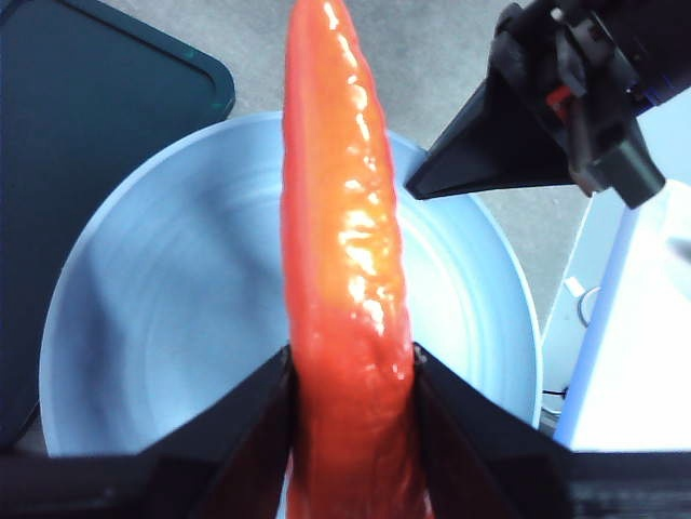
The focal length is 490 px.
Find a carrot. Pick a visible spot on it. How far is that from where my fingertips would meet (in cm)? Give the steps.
Where the fingertips would meet: pixel (357, 378), depth ≈ 12.3 cm
Carrot: pixel (346, 270), depth ≈ 11.0 cm
Forward = object depth - fingertip depth = 11.0 - 12.3 = -1.3 cm
Right of the fingertips ≈ -0.3 cm
Down from the fingertips ≈ -2.7 cm
Distance = sqrt(forward^2 + right^2 + down^2) = sqrt((-1.3)^2 + (-0.3)^2 + (-2.7)^2) = 3.0 cm
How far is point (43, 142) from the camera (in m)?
0.303
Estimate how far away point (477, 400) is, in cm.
9.7
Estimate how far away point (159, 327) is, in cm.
21.5
